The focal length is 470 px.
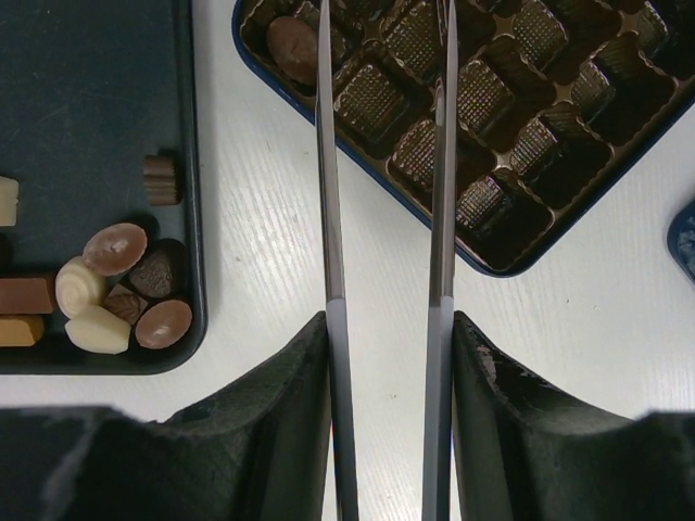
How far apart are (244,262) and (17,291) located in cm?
12.2

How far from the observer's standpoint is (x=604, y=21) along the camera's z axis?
8.42 inches

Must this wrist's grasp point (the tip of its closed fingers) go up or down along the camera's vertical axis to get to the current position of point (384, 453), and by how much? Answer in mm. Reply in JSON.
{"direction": "down", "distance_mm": 119}

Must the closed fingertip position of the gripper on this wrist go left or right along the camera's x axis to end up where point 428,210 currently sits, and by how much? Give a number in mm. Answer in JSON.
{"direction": "right", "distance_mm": 25}

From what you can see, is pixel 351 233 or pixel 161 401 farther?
pixel 161 401

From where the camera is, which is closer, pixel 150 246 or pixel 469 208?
pixel 469 208

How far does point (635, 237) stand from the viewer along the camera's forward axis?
0.939ft

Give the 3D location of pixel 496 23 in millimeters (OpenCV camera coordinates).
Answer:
(68, -108, 207)

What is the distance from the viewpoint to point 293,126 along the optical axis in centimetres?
26.9

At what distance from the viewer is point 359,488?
0.344 meters

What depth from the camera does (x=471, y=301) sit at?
30.0 cm

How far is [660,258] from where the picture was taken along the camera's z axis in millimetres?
290

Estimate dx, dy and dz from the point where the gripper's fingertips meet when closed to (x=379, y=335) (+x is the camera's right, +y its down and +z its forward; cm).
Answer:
(0.7, 3.0, 15.9)

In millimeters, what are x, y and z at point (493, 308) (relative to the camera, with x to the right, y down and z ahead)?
(97, 32, 301)

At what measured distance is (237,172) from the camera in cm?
27.6

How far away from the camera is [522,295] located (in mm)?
298

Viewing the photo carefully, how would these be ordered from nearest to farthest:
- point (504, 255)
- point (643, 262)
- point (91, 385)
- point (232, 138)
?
1. point (504, 255)
2. point (232, 138)
3. point (643, 262)
4. point (91, 385)

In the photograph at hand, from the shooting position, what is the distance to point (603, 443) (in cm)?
3.9

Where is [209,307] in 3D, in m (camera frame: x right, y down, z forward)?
(-0.085, 0.029, 0.301)

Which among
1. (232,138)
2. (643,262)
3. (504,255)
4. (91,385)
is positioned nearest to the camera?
(504,255)

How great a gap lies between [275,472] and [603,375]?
318 mm

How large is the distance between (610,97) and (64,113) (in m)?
0.300

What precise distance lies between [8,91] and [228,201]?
0.398 ft

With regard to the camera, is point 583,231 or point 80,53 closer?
point 80,53

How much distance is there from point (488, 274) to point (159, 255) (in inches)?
7.17

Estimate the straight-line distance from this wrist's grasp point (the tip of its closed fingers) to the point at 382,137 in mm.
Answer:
135
